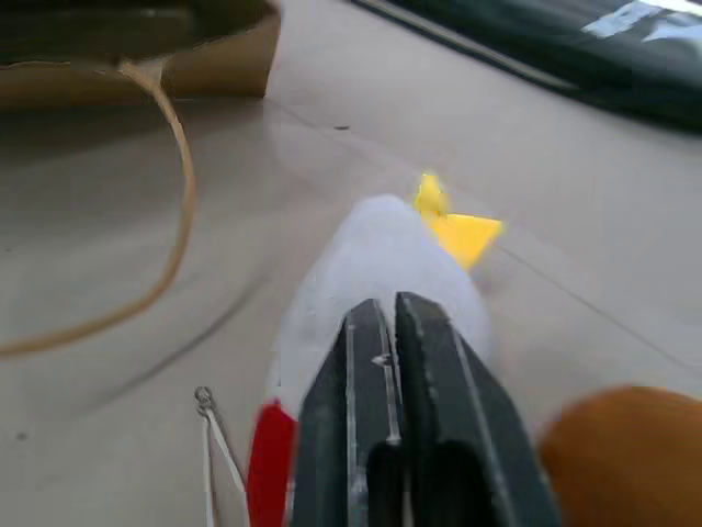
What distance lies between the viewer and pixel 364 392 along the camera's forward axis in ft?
0.214

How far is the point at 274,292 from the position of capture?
173 millimetres

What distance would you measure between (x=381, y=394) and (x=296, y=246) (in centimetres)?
13.3

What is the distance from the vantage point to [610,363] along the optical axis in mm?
171

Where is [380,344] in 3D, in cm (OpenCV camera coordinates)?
(0.6, 1.4, 7.5)

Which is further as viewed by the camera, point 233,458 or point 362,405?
point 233,458

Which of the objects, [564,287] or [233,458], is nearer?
[233,458]

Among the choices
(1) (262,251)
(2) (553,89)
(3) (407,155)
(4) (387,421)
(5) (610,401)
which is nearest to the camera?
(4) (387,421)

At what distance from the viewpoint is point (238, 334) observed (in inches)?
6.24

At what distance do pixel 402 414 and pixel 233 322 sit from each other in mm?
111

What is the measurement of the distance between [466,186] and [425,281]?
0.471 feet

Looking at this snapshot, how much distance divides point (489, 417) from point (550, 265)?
169mm

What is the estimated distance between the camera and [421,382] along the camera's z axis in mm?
65

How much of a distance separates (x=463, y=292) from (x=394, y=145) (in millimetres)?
165

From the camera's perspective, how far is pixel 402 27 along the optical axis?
430mm

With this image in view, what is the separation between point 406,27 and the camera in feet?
1.411

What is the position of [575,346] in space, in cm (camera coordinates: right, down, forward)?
(9.4, 3.4, 17.6)

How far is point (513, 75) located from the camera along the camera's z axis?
0.384 m

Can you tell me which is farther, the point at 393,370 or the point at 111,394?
the point at 111,394

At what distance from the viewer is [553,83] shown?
378 millimetres

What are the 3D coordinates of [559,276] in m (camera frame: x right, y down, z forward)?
(0.102, 0.006, 0.204)

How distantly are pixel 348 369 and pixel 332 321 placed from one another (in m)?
0.036

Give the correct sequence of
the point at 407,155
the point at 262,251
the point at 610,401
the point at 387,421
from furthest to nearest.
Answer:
the point at 407,155
the point at 262,251
the point at 610,401
the point at 387,421
